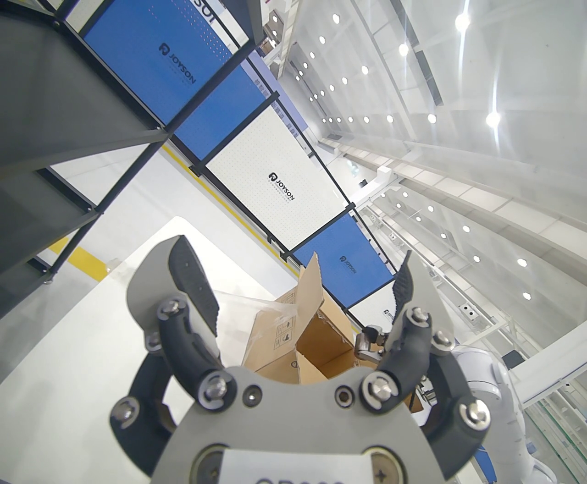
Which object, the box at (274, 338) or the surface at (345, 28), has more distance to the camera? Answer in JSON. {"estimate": "surface at (345, 28)"}
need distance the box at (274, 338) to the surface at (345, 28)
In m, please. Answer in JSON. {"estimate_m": 7.09}
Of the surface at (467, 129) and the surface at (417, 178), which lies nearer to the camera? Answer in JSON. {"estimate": "surface at (467, 129)"}
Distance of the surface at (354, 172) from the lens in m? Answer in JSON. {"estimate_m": 6.68}
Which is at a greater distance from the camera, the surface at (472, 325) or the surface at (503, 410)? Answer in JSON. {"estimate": "surface at (472, 325)"}
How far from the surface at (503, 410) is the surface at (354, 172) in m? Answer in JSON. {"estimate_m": 6.90}
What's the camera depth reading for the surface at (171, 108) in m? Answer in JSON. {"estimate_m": 2.07}
